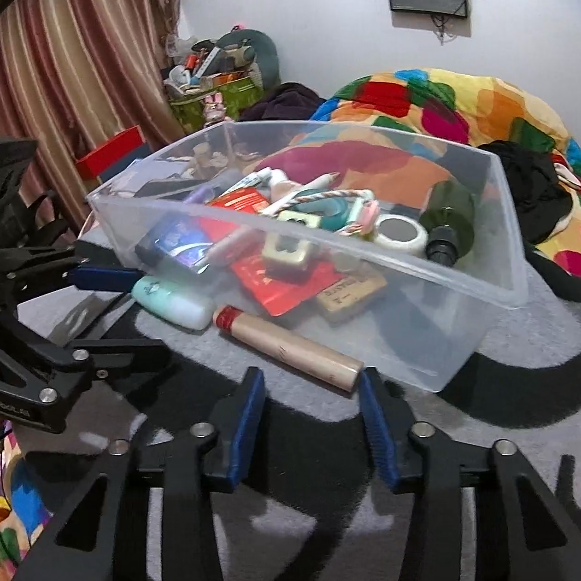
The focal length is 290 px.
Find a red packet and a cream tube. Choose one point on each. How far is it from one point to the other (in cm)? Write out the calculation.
Red packet: at (277, 296), depth ≈ 12.6 cm
Cream tube: at (303, 354), depth ≈ 12.8 cm
Difference across the image ≈ 2.9 cm
Depth difference = 12.8 − 12.6 = 0.2 cm
Distance = √(difference across the image² + depth difference²) = √(2.9² + 0.2²) = 2.9 cm
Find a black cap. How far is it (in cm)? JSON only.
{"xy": [441, 248], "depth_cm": 14.9}
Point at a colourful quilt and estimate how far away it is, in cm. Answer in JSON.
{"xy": [464, 108], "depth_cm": 53.5}
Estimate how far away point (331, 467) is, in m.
0.105
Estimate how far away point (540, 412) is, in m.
0.105
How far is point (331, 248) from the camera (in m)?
0.088
